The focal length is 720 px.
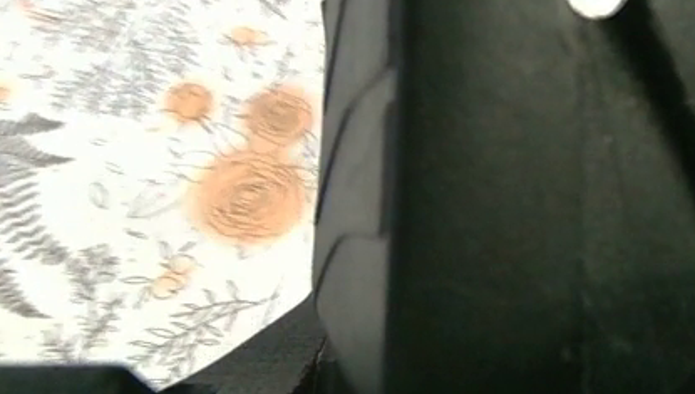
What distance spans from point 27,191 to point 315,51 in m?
0.132

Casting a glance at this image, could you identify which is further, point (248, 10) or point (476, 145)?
point (248, 10)

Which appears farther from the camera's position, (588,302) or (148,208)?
(148,208)

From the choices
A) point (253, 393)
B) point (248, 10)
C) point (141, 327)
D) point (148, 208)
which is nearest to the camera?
point (253, 393)

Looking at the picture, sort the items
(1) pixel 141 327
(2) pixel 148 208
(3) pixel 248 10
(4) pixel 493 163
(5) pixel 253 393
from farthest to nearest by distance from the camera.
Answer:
(3) pixel 248 10 > (2) pixel 148 208 > (1) pixel 141 327 > (5) pixel 253 393 > (4) pixel 493 163

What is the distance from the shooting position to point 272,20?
349 millimetres

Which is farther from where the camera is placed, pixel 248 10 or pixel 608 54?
pixel 248 10

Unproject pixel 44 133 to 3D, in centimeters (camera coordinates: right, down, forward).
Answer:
(-12.1, -2.6, 31.1)

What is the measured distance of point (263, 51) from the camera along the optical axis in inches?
13.29

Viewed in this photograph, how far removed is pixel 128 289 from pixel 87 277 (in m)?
0.015

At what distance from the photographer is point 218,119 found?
0.315 meters

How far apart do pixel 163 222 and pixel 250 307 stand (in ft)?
0.165

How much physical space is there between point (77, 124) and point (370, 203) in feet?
0.918

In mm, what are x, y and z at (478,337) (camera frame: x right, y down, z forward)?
(10, 11, 56)

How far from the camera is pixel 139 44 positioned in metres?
0.339

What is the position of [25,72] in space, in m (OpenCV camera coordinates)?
(-0.136, -0.054, 0.329)

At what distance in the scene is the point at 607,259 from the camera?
0.056 m

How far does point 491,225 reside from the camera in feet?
0.182

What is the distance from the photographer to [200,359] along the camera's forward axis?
0.258m

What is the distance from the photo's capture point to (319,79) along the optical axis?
328 millimetres

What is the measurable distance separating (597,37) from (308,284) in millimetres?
225

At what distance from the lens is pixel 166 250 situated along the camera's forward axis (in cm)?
28.2
